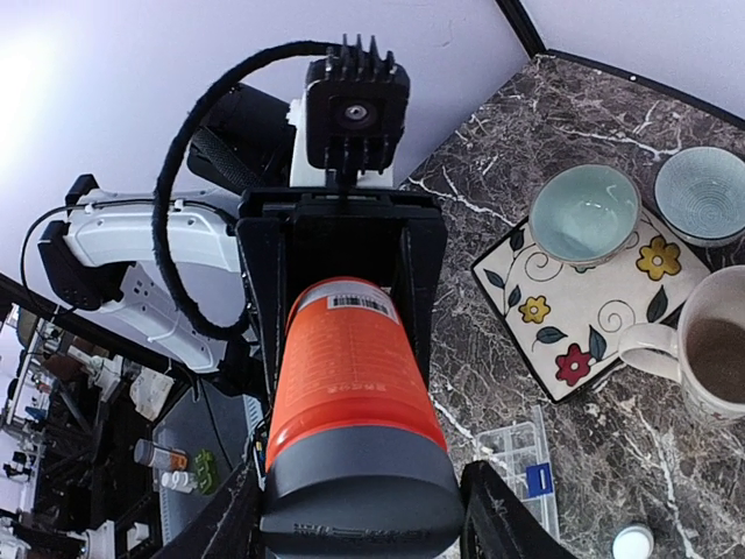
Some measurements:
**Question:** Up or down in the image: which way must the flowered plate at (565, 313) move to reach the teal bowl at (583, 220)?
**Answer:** up

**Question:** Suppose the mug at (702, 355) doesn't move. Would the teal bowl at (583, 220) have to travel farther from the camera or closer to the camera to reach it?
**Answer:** closer

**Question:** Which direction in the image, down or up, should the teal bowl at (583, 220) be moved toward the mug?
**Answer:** down

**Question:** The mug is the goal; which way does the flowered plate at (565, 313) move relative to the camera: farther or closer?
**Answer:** closer

